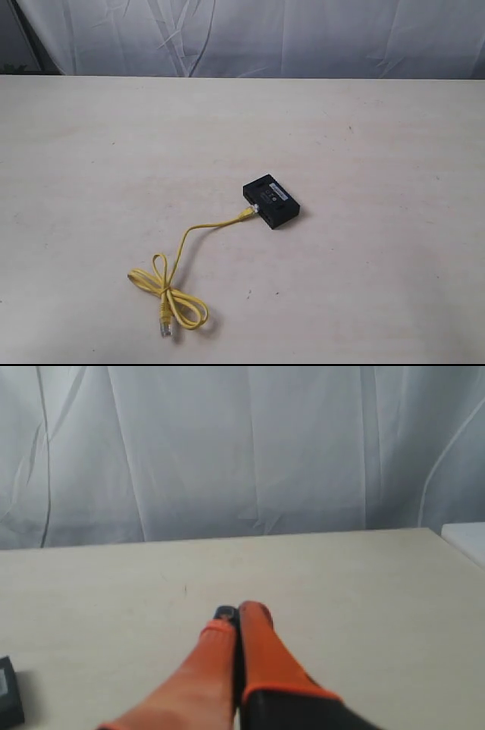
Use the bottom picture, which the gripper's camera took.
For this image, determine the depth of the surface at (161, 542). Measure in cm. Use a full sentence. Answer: The depth of the surface at (161, 542) is 68.2 centimetres.
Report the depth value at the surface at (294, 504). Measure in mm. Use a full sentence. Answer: From where the picture was taken, the surface at (294, 504) is about 744 millimetres away.
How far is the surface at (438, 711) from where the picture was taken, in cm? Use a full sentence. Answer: Relative to the camera, the surface at (438, 711) sits at a depth of 33.7 centimetres.
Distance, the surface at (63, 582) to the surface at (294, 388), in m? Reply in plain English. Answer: Straight-line distance, the surface at (63, 582) to the surface at (294, 388): 0.498 metres.
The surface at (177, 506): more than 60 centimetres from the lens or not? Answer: yes
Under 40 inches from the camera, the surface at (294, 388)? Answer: yes
